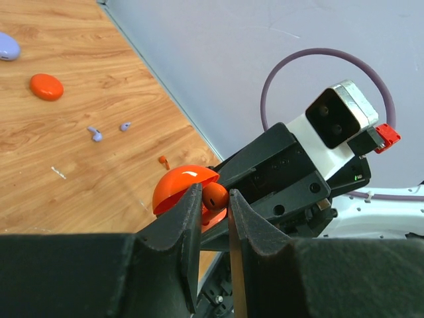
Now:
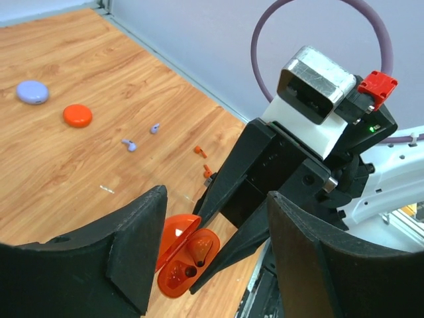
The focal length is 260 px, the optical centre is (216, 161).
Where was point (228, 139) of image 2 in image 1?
[193, 158]
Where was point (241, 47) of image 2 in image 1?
[225, 78]
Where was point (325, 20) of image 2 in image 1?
[303, 79]
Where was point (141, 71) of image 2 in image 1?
[124, 68]
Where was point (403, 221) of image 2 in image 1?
hidden
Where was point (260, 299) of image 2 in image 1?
out of view
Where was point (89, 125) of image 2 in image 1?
[56, 101]
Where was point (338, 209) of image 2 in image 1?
hidden
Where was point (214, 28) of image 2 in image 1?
[206, 53]
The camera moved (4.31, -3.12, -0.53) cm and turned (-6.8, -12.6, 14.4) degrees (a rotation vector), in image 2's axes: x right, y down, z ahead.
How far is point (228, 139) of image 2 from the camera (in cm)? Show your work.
In image 1: (193, 158)
Lens distortion: small
With the camera's turn undone = (193, 158) rotated by (6.8, 12.6, -14.4) degrees = (246, 126)
Shift in x = 246 - 228 = 18 px
Pixels from centre = 246 - 216 = 30 px
Depth = (focal length * move right - pixels from centre * move ahead) / shift = (260 * 4.31 - 30 * (-0.53)) / 18 = (1120.6 - (-15.9)) / 18 = 1136.5 / 18 = 63.1 cm
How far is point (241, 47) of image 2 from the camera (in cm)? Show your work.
In image 1: (225, 78)
Lens distortion: small
With the camera's turn undone = (225, 78) rotated by (6.8, 12.6, -14.4) degrees = (258, 33)
Shift in x = 258 - 241 = 17 px
Pixels from centre = 258 - 216 = 42 px
Depth = (focal length * move right - pixels from centre * move ahead) / shift = (260 * 4.31 - 42 * (-0.53)) / 17 = (1120.6 - (-22.26)) / 17 = 1142.86 / 17 = 67.2 cm
